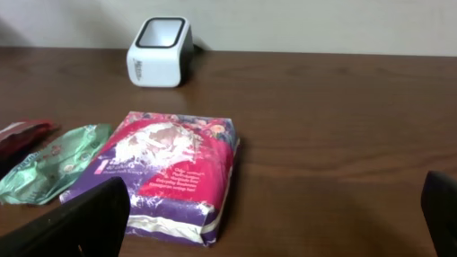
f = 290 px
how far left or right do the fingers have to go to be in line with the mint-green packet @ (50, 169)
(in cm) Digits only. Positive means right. -22.2
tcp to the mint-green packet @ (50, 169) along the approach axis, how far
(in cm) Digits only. 16.0
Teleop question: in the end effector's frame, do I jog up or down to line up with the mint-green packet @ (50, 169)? down
